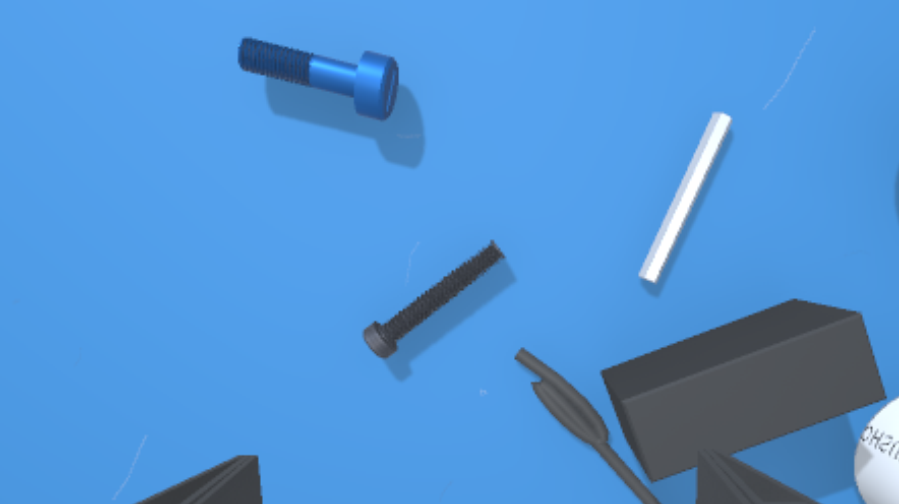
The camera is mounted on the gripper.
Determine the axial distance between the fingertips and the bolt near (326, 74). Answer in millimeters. 61 mm
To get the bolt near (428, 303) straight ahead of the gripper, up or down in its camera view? up
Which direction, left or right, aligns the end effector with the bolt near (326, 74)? left
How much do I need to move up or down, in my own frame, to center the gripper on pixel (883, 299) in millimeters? up by 32 mm
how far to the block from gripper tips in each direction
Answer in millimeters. right by 72 mm; up by 12 mm; forward by 37 mm
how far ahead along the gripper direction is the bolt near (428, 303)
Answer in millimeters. 66 mm
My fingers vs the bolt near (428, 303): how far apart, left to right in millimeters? left by 20 mm
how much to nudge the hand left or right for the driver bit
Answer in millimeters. right by 64 mm
